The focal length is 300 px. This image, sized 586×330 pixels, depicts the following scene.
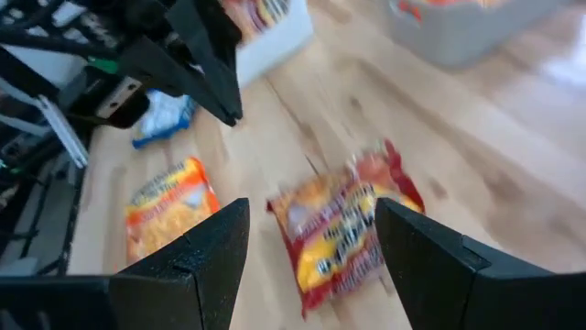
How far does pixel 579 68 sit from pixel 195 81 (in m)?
0.327

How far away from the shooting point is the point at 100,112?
21.3 cm

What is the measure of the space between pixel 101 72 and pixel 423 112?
28.5 centimetres

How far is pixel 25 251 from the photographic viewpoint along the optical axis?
6.745 feet

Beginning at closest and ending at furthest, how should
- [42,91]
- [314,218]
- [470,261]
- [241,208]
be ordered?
[470,261]
[241,208]
[314,218]
[42,91]

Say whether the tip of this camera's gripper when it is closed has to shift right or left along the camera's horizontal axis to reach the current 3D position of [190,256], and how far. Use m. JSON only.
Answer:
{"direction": "left", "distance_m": 0.032}

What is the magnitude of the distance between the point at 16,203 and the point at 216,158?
271.7cm

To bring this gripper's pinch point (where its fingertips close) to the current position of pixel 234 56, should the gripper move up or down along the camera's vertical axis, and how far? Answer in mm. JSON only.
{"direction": "up", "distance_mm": 97}

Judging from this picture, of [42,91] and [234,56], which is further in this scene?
[42,91]

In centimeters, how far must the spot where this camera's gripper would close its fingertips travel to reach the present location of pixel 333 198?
14.6

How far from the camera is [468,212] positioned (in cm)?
23.5

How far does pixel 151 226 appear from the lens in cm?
34.2

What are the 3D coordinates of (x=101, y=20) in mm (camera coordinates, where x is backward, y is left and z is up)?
(-190, 123, 91)

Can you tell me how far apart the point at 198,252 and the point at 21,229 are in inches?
115.61

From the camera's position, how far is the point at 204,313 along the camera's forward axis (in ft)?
0.209

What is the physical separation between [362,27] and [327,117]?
16.9 cm

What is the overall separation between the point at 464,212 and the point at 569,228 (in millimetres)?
63

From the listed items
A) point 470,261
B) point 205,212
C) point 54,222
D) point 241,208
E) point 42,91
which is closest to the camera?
point 470,261

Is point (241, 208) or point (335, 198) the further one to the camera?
point (335, 198)

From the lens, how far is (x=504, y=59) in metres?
0.300

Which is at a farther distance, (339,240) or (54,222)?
(54,222)

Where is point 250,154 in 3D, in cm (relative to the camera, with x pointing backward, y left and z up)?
(-38.0, 5.2, 1.0)

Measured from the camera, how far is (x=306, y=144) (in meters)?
0.350

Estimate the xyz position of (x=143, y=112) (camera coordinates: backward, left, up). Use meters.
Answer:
(-0.254, 0.127, 0.043)

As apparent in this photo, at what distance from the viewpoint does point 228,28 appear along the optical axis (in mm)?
204

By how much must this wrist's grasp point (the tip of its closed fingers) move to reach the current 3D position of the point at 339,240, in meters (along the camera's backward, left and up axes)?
(-0.120, -0.026, -0.041)

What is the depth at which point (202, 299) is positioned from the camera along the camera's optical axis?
2.47 inches
